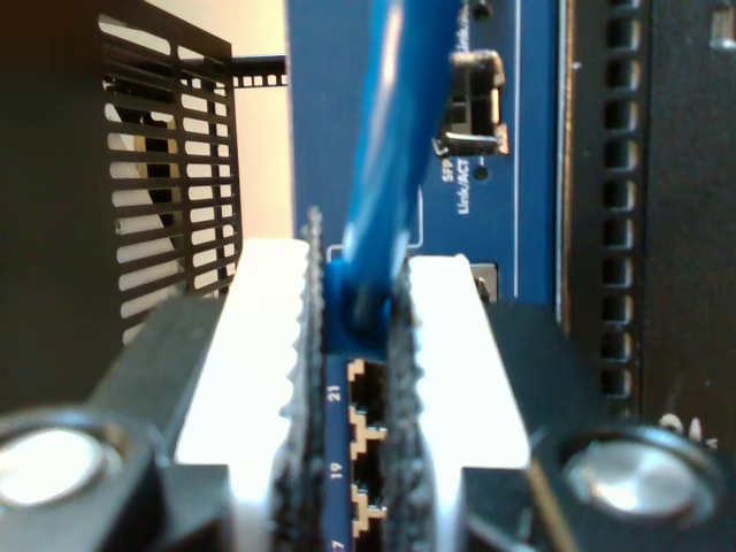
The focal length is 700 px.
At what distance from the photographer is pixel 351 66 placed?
4.76 inches

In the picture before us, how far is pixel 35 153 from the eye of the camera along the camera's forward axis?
30.3cm

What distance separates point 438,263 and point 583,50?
0.04 m

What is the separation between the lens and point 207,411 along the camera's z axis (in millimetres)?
72

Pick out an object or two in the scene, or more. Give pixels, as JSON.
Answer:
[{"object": "cable", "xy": [374, 173]}]

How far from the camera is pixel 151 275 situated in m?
0.40

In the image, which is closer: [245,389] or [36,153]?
[245,389]

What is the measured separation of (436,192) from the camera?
0.403ft

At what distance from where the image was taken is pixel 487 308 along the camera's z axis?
94 mm

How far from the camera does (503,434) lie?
0.07 metres

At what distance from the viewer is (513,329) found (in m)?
0.09

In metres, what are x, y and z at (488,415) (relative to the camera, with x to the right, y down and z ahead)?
(0.012, 0.015, 0.072)

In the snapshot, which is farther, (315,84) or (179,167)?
(179,167)

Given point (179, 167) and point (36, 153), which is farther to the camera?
point (179, 167)

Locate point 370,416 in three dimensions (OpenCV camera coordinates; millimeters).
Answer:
(-1, 27, 133)

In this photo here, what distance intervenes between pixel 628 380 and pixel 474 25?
0.207ft

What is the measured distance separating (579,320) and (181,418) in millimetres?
68

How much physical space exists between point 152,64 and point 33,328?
0.598 feet
